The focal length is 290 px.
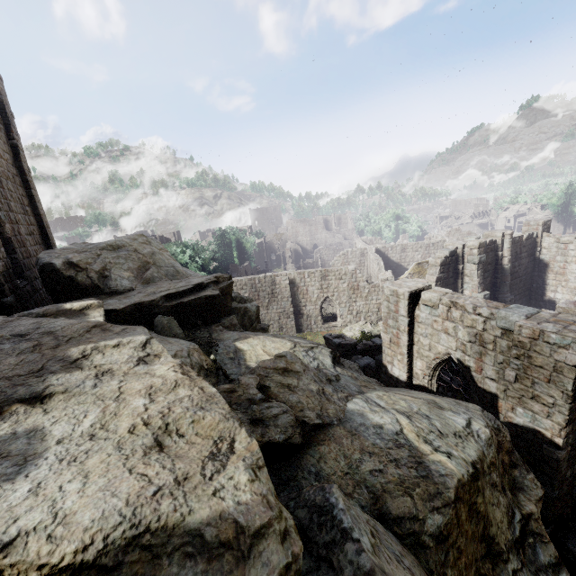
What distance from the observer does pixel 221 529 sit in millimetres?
1818

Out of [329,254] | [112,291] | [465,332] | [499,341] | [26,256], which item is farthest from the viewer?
[329,254]

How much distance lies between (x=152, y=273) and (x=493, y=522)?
1236cm

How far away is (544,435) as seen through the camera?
7.31m

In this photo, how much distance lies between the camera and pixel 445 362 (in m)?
10.2

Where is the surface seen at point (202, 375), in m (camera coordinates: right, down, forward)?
(-1.97, 2.04, 6.68)

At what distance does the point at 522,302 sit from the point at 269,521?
29.0 meters

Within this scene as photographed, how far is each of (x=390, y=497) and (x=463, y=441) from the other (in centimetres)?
178

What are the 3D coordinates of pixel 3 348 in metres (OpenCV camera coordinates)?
(-4.05, 0.86, 4.10)

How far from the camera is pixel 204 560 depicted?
5.68ft

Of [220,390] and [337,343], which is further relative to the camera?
[337,343]

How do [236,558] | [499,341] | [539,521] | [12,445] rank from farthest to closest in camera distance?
1. [499,341]
2. [539,521]
3. [12,445]
4. [236,558]

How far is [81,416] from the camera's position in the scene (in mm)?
2854

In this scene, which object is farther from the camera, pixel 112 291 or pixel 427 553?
pixel 112 291

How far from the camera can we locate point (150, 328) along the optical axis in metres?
9.61

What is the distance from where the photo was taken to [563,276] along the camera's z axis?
21766mm

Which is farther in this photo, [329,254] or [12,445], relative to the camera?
[329,254]

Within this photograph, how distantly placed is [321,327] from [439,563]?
2640 cm

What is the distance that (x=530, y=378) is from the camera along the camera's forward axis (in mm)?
7301

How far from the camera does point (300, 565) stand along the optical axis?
5.96ft

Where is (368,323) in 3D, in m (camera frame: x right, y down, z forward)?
(7.79, 3.44, 27.84)

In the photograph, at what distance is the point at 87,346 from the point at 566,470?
11.3m

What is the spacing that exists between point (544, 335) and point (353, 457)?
228 inches
